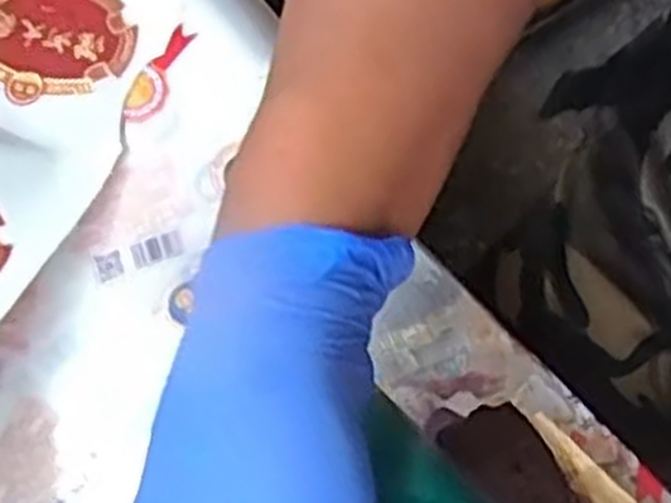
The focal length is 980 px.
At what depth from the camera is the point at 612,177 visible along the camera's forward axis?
18.84 inches

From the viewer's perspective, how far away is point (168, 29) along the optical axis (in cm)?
40.5

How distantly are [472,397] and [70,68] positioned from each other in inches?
8.19

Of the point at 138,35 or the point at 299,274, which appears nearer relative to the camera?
the point at 299,274

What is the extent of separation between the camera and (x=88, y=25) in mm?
411

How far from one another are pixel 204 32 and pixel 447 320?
15.6 cm

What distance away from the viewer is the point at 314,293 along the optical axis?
0.224 m

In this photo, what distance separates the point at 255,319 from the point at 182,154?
0.588ft

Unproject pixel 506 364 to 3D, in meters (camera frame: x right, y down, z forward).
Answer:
(0.061, 0.041, 0.342)

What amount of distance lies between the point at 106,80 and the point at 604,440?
9.36 inches

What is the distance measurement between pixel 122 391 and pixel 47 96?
0.124m

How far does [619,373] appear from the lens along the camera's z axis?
1.509 ft

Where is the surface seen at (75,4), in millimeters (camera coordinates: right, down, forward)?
(-105, -100, 413)

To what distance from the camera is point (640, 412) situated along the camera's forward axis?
45.5 cm

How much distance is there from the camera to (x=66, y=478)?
35.0 centimetres

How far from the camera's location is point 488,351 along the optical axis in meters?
0.345

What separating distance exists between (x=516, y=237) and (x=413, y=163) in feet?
0.857

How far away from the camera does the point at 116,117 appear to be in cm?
39.4

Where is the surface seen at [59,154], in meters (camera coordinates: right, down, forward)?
(-0.105, -0.036, 0.384)

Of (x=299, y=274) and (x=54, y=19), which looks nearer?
(x=299, y=274)
